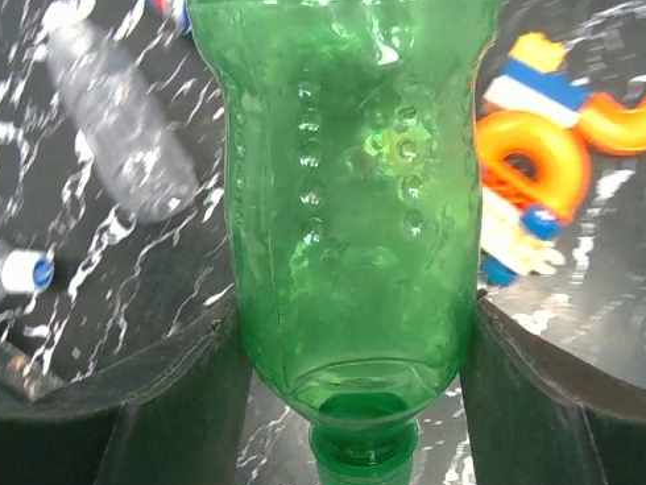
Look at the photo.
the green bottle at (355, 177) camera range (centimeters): 9.9
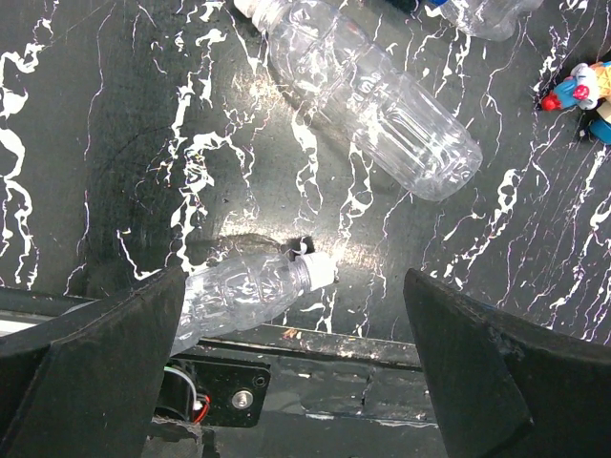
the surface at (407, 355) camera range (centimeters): 40.2
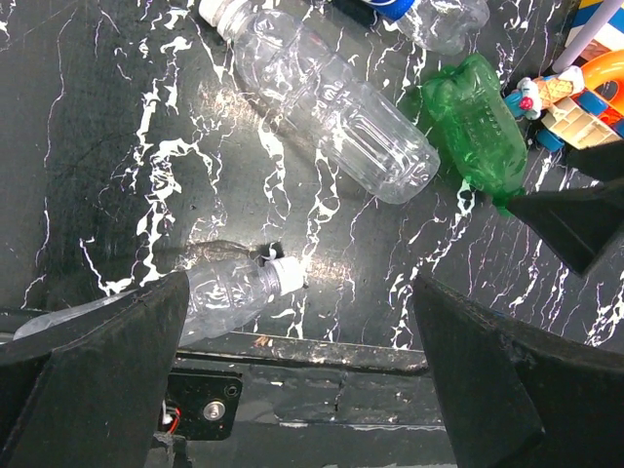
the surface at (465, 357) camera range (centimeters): 10.2
